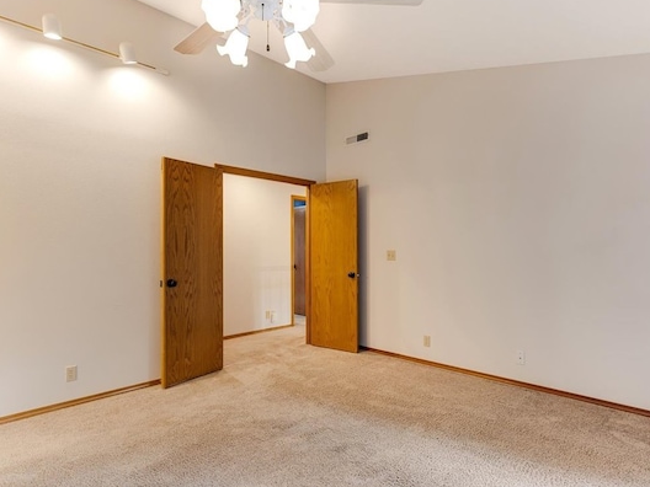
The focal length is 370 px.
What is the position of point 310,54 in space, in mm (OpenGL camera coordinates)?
(-84, 1074, -2129)

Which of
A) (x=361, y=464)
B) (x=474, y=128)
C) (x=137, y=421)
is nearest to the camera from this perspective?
(x=361, y=464)

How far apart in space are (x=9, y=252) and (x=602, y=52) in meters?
4.59

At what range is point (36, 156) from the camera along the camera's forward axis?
2.65 metres

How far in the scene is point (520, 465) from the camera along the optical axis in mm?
2150

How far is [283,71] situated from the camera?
438 cm

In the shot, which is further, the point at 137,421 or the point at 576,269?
the point at 576,269

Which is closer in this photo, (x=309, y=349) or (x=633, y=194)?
(x=633, y=194)

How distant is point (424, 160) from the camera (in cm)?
402

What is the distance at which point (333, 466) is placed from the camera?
2.10 metres

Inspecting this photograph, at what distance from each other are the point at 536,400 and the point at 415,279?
4.96ft

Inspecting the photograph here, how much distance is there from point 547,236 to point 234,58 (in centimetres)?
285

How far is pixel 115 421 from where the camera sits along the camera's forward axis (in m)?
2.58

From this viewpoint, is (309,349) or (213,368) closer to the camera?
(213,368)

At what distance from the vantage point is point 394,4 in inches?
82.1

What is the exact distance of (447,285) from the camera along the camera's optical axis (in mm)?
3851

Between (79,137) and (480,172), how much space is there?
137 inches

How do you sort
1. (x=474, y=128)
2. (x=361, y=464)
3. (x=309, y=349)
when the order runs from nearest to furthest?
(x=361, y=464), (x=474, y=128), (x=309, y=349)

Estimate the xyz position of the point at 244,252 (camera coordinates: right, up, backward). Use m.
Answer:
(-1.17, -0.13, -5.37)

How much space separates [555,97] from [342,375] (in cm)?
309

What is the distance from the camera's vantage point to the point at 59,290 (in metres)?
2.75

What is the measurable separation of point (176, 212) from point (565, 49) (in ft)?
11.3

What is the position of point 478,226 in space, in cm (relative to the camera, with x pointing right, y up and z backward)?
(147, 16, -365)
